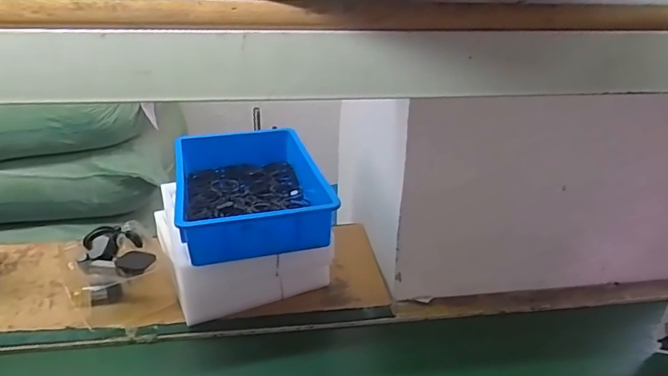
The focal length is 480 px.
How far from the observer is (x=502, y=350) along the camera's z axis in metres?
0.809

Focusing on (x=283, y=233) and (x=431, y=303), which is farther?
(x=431, y=303)

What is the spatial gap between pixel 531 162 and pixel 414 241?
12.74 inches

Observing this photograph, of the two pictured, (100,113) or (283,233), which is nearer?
(283,233)

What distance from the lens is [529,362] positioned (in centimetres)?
78.8

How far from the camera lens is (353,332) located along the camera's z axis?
874mm

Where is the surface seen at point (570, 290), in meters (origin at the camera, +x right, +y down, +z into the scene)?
(0.468, 0.203, 0.942)

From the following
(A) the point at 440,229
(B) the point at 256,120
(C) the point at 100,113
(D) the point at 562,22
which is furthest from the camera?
(B) the point at 256,120

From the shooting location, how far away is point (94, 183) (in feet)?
5.726

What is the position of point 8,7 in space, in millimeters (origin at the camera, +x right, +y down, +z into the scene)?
(-167, -92, 244)

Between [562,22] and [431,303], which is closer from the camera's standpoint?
[562,22]

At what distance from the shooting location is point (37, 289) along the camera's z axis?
3.087 feet

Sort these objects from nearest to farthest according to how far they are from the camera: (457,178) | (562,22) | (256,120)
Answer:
1. (562,22)
2. (457,178)
3. (256,120)

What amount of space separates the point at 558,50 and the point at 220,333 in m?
0.725

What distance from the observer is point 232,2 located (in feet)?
0.845

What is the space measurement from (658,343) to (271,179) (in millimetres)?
801

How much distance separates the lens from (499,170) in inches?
26.08

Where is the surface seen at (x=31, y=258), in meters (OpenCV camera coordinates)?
(-0.659, 0.152, 1.038)

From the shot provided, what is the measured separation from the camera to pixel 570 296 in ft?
3.085

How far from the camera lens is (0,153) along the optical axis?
159.9cm

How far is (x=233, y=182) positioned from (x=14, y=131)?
983 millimetres

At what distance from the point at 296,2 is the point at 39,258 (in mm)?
1022

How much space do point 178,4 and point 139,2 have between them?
0.020 m
